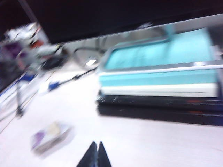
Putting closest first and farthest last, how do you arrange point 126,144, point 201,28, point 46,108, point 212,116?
point 212,116
point 126,144
point 201,28
point 46,108

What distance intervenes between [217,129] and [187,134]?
56mm

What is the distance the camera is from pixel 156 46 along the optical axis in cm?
43.0

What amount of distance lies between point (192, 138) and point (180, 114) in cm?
5.1

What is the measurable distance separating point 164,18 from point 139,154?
10.85 inches

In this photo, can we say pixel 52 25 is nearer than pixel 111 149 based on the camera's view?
No

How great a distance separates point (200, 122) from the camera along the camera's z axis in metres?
0.328

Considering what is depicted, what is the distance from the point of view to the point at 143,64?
38.5cm

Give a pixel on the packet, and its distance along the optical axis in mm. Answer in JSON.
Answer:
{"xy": [50, 137], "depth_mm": 391}

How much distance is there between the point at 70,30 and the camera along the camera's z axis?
39.3 cm

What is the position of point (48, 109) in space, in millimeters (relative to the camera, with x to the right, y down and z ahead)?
(-210, 88, 518)

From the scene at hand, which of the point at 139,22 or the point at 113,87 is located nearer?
the point at 139,22

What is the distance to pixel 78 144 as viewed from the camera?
1.248 ft

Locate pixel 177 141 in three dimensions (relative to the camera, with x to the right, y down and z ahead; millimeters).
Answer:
(128, 117, 319)

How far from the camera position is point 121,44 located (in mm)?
500

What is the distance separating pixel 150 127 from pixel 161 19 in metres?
0.233

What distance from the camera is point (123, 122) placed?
393mm

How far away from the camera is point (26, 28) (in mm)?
784
